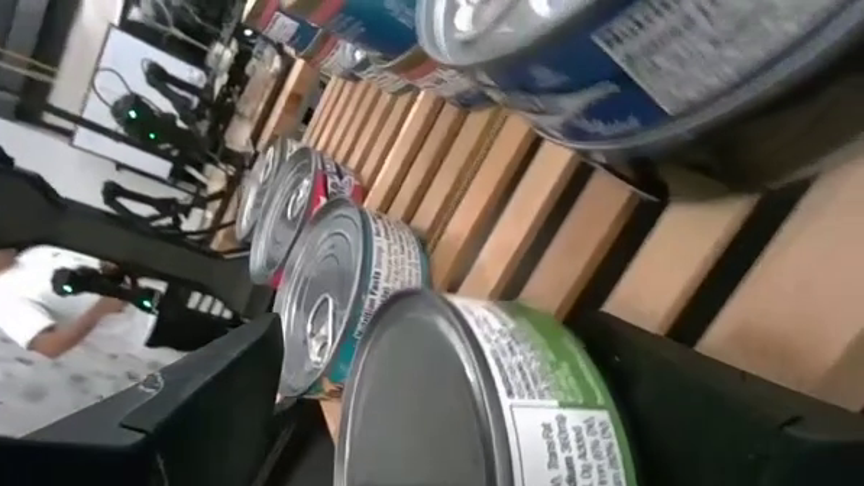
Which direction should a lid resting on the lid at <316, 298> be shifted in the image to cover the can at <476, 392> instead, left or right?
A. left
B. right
B
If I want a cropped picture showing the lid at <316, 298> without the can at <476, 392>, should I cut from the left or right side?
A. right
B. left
A
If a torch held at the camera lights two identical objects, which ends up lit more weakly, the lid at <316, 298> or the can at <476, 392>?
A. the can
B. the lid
B
